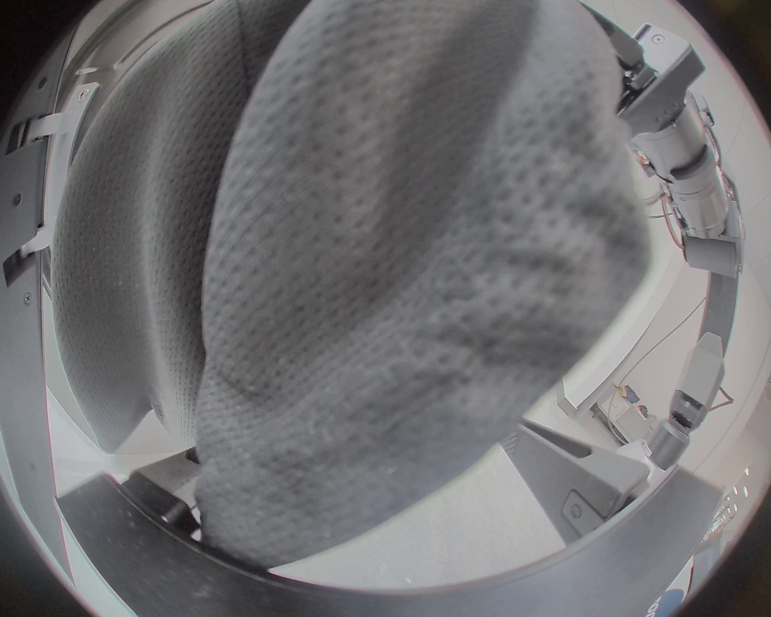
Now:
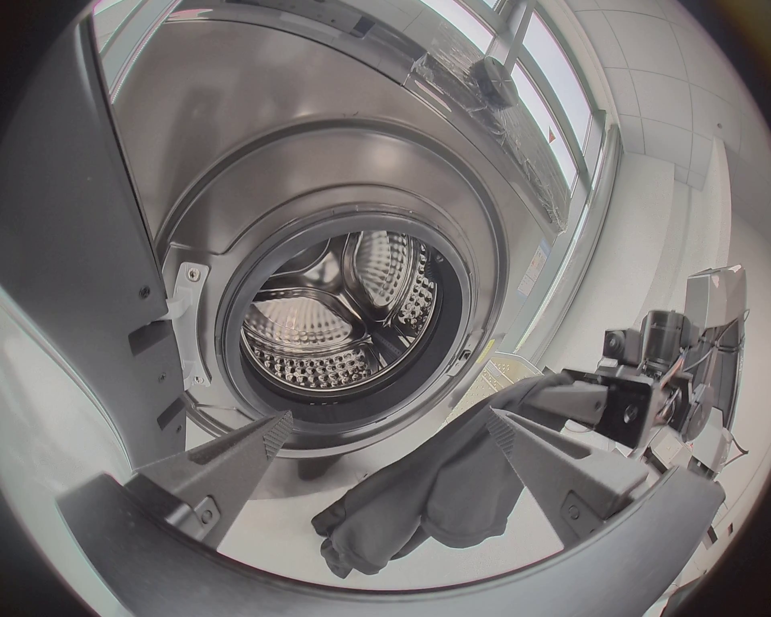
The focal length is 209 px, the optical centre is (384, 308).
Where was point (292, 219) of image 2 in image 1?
out of view
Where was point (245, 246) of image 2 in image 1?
out of view
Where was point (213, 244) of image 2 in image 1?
out of view
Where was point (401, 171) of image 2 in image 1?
out of view
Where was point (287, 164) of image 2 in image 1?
out of view
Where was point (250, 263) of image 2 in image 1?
out of view
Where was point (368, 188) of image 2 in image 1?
out of view
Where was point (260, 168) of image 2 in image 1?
out of view
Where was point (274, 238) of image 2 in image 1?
out of view
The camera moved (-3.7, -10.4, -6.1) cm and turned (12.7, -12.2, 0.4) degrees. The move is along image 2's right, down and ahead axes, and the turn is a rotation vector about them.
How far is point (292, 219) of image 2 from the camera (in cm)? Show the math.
Match in image 1: out of view, so can't triangulate
Depth by eye ≈ 14.2 cm
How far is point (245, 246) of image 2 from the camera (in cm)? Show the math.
Match in image 1: out of view, so can't triangulate
Depth by eye ≈ 13.6 cm
